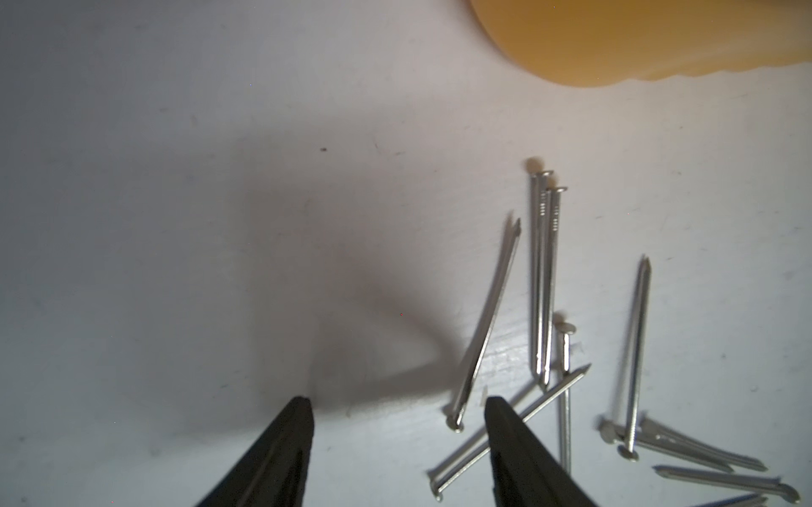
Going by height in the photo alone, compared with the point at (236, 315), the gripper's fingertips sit lower.
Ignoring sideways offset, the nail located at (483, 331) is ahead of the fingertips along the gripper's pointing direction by 0.018 m.
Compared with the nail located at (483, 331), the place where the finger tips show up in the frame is lower.
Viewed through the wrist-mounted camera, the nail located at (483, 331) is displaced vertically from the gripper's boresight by 0.016 m up.
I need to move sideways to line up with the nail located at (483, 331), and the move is 0.030 m right.
